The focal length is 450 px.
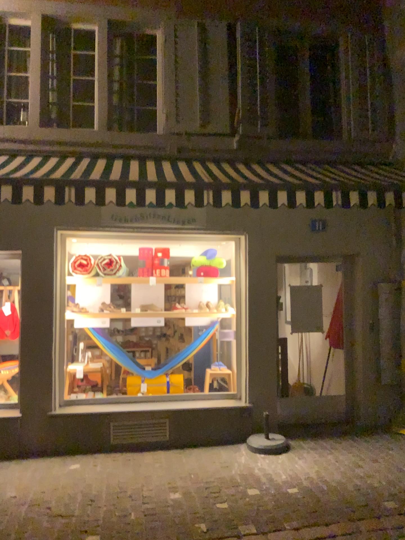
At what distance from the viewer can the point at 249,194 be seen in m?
4.02

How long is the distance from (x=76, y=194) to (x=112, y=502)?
2.58 m

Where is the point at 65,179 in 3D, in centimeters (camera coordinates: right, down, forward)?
(-120, -75, 397)

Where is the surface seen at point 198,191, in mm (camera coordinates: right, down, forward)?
(-30, -637, 3994)

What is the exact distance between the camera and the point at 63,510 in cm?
362

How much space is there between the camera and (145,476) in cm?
423

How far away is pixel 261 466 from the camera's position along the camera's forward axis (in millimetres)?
4375

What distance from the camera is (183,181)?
4184 mm

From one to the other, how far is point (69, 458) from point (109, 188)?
294cm

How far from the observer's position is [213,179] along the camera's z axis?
4.33 meters

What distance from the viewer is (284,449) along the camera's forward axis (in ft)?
15.5

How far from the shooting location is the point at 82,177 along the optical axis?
410 cm

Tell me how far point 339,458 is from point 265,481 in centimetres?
96

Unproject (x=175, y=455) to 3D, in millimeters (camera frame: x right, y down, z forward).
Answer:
(-281, 2024, 4781)

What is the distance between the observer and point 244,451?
478 centimetres

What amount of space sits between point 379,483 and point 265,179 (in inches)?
115
